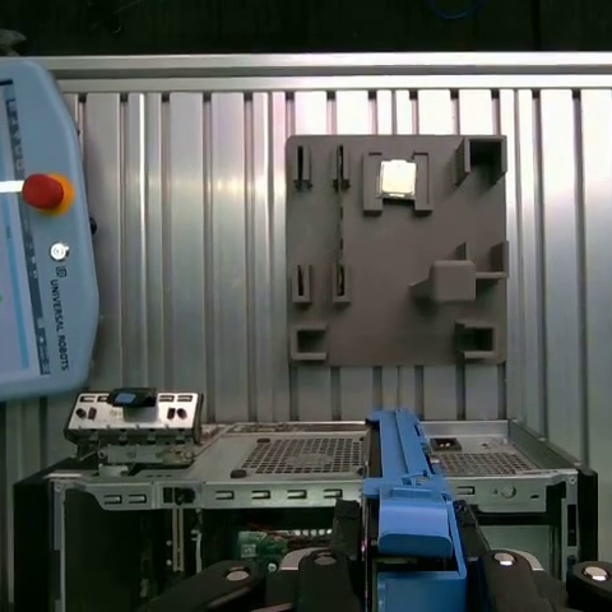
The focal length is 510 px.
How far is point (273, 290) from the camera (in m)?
0.48
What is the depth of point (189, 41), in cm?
129.8
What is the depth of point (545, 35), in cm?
129.6
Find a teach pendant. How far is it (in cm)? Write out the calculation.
Location: (15, 242)
Opposite edges: (32, 61), (32, 395)
Span in the image = 395 - 61 = 334 px
Physical span ~ 29.3 cm
Depth = focal length * physical span / span in the image = 510 * 29.3 / 334 = 44.7 cm
